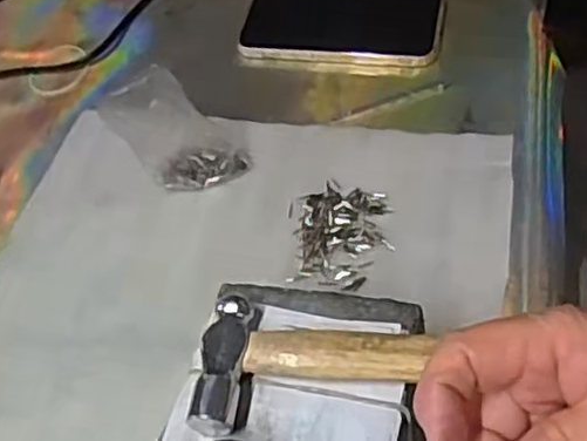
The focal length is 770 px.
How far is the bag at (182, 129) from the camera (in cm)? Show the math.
Opposite edges: (132, 80), (223, 184)
Real size ≈ 8.5 cm
Size in pixels = √((223 − 132)² + (184 − 80)²) = 138 px
Distance = focal length × real size / size in pixels = 770 × 8.5 / 138 = 47.4 cm
